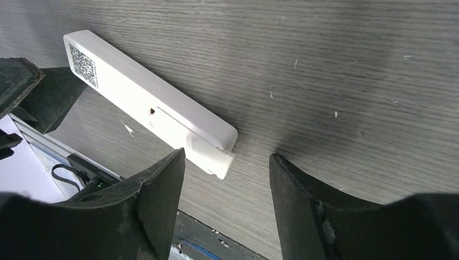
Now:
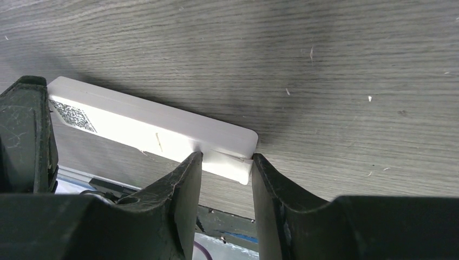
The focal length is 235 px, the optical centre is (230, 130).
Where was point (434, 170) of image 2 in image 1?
[381, 198]
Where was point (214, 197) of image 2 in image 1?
[183, 196]
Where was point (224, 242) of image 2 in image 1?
[180, 252]
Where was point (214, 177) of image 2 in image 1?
[189, 173]
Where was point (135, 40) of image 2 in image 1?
[157, 21]
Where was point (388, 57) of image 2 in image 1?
[353, 79]
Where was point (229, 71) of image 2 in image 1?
[227, 66]
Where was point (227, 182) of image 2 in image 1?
[199, 180]
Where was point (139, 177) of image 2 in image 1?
[119, 160]
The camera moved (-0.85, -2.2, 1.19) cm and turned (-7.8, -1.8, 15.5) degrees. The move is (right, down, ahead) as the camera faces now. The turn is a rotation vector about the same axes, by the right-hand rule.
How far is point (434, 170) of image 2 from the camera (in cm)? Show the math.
Match in image 1: (381, 198)
Lens distortion: small
Corrected for the turn = (381, 198) rotated by (7.8, 1.8, -15.5) degrees = (397, 122)
Disparity in y = 122 - 170 = -48 px
Pixels from centre = 122 - 130 = -8 px
Depth = (focal length × move down - pixels from centre × move ahead) / disparity = (235 × (-2.2) - (-8) × 1.19) / (-48) = (-517 - (-9.52)) / (-48) = -507.48 / (-48) = 10.6 cm
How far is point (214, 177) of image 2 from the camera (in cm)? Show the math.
Match in image 1: (189, 173)
Lens distortion: small
Corrected for the turn = (189, 173) rotated by (7.8, 1.8, -15.5) degrees = (206, 149)
Disparity in y = 149 - 177 = -28 px
Pixels from centre = 149 - 130 = 19 px
Depth = (focal length × move down - pixels from centre × move ahead) / disparity = (235 × (-2.2) - 19 × 1.19) / (-28) = (-517 - 22.61) / (-28) = -539.61 / (-28) = 19.3 cm
